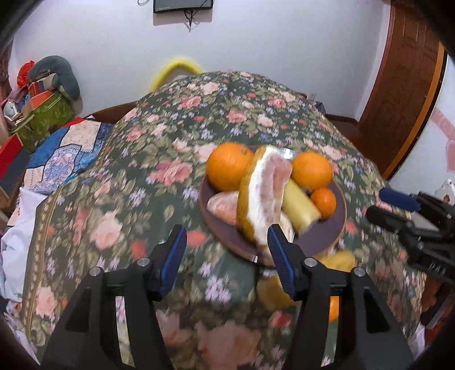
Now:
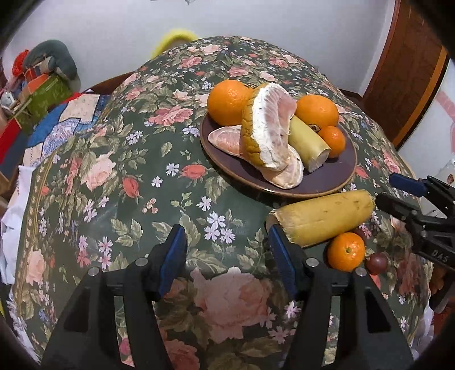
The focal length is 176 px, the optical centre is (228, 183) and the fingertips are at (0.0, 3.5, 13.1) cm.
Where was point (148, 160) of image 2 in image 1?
[152, 225]
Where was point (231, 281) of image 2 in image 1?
[228, 332]
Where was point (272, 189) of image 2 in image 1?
[263, 259]
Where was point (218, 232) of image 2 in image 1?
[217, 293]
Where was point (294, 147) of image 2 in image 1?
[287, 214]
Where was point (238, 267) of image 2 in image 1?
[234, 319]
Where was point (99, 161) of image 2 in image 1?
[106, 219]
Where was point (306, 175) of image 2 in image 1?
[296, 240]
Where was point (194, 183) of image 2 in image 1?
[196, 250]
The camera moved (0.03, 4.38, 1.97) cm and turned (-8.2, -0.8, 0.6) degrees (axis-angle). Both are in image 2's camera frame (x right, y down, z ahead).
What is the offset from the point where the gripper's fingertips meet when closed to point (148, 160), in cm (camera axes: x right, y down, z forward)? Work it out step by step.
In image 1: (152, 225)
Lens distortion: too large to triangulate
Depth by eye ≈ 16.4 cm
Right of the camera ≈ -8.1 cm
Down from the camera ≈ -2.3 cm
From the fingertips = (right, down, depth) - fingertips = (-8.1, -2.3, 16.4) - (0.0, 3.5, 13.1) = (-8.1, -5.8, 3.3) cm
Is that point where the fingertips would close? no
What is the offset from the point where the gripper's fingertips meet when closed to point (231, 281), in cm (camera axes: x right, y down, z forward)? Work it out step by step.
In image 1: (228, 332)
Lens distortion: too large to triangulate
Depth by eye ≈ 11.1 cm
Right of the camera ≈ 0.3 cm
Down from the camera ≈ 7.0 cm
From the fingertips = (right, down, depth) - fingertips = (0.3, 7.0, 11.1) - (0.0, 3.5, 13.1) = (0.3, 3.5, -2.0) cm
Is that point where the fingertips would close? no
